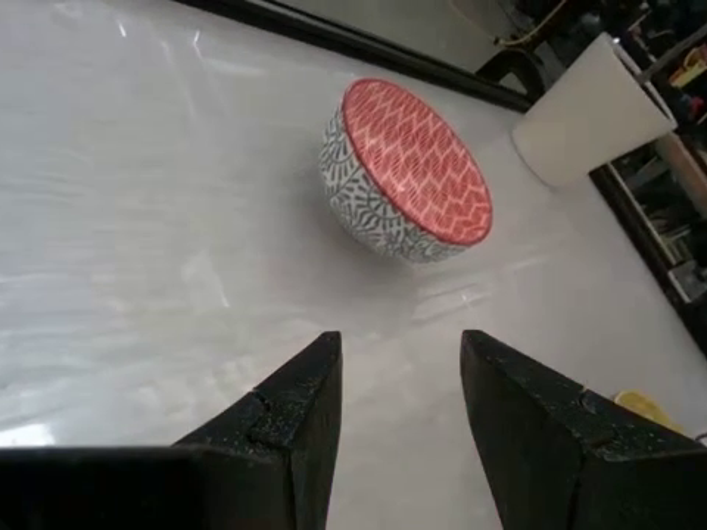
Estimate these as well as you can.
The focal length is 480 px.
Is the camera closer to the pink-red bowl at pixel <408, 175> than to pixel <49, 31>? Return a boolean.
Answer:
False
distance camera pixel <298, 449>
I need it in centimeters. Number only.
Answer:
6.1
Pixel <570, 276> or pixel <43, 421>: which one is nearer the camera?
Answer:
pixel <43, 421>
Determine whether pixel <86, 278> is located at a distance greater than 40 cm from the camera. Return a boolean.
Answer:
False
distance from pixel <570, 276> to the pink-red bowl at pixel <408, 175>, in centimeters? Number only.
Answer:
25.7
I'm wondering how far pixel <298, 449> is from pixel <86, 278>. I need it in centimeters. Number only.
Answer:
16.4
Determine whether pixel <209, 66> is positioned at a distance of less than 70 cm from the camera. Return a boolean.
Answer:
True
